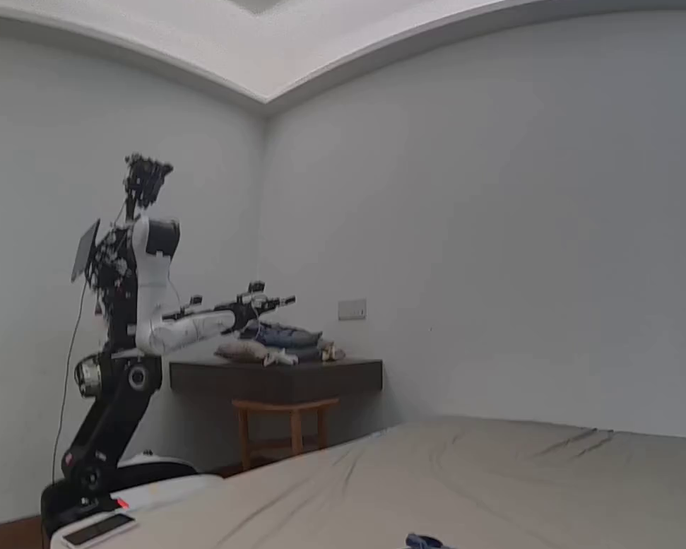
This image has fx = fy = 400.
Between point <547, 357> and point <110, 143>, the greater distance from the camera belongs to point <110, 143>.
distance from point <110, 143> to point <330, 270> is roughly 4.5 feet
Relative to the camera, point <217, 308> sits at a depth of 4.6 feet.
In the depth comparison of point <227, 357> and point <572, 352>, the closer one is point <572, 352>.
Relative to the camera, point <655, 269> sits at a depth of 3.7 feet.
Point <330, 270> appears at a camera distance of 6.9 feet.
